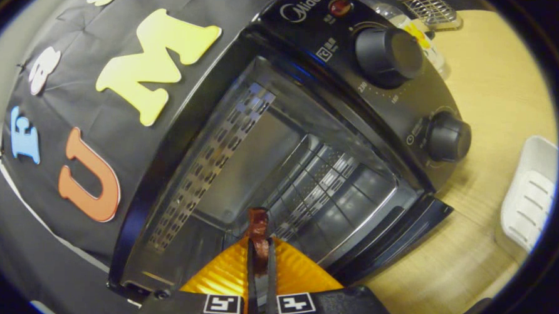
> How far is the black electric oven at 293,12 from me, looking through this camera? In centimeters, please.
Approx. 6.7 cm
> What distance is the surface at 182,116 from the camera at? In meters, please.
Approx. 0.079 m
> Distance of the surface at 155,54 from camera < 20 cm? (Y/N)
N
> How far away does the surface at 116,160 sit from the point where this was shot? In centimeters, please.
Approx. 44.0 cm
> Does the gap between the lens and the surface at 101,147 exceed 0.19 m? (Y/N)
Y
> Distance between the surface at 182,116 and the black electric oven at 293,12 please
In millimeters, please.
Approx. 74 mm
